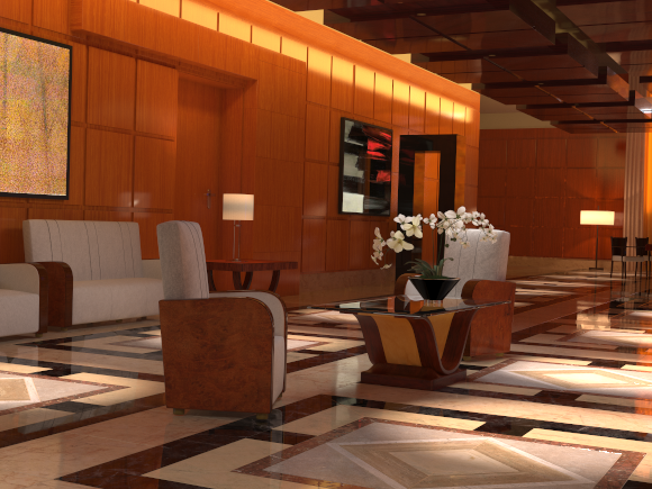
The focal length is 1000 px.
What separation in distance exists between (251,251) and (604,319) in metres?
4.23

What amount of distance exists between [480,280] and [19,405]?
364cm

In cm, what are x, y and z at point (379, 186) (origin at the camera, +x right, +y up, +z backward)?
(86, 95, -1629)

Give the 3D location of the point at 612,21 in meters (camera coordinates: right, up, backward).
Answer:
(3.13, 2.44, -11.15)

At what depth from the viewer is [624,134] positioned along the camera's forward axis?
86.9 ft

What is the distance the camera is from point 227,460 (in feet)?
13.2

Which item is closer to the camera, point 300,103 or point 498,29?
point 498,29

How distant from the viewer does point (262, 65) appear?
12.4 metres

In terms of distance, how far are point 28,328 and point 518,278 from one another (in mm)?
14122

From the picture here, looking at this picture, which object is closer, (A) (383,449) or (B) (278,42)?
(A) (383,449)

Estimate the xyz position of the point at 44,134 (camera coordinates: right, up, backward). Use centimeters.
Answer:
(-257, 101, -895)

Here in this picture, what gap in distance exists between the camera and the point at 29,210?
8887mm

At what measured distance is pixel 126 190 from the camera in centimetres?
1020

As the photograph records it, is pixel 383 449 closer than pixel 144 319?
Yes

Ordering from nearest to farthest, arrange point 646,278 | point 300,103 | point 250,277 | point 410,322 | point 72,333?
point 410,322 → point 72,333 → point 250,277 → point 300,103 → point 646,278

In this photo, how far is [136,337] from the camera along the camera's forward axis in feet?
26.4

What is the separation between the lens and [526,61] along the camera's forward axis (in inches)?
545

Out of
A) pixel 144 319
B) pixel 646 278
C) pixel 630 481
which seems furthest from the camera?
pixel 646 278

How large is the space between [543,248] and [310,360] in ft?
69.3

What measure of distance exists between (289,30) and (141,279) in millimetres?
5297

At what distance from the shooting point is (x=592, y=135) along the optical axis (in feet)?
87.9

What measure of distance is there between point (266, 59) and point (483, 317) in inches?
242

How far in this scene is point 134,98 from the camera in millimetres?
10299
